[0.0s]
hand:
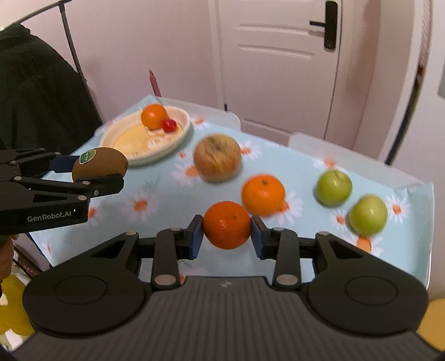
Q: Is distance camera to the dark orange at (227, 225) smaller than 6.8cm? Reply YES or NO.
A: NO
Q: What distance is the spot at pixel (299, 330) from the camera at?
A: 3.6cm
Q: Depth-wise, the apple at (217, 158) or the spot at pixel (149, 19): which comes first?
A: the apple at (217, 158)
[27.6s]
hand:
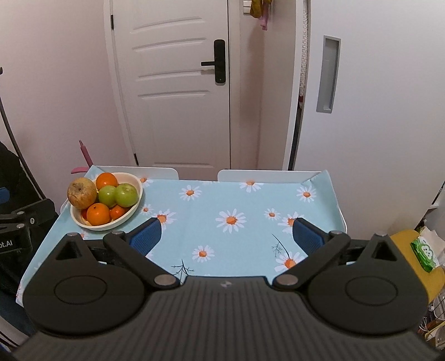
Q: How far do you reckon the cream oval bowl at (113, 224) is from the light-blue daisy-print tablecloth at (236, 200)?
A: 28.3cm
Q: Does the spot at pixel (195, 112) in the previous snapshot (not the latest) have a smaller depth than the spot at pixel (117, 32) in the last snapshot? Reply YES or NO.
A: YES
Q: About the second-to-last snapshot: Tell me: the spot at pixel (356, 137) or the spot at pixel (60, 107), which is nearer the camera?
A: the spot at pixel (60, 107)
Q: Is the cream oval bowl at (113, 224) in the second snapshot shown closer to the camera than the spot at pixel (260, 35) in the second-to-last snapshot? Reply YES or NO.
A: YES
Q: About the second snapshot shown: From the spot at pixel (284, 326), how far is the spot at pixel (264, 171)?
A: 47.9cm
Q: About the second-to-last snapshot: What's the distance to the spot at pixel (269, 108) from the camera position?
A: 132.4cm
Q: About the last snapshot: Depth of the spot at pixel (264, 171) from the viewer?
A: 50.8cm
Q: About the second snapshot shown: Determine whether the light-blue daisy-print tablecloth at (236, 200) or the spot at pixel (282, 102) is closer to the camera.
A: the light-blue daisy-print tablecloth at (236, 200)
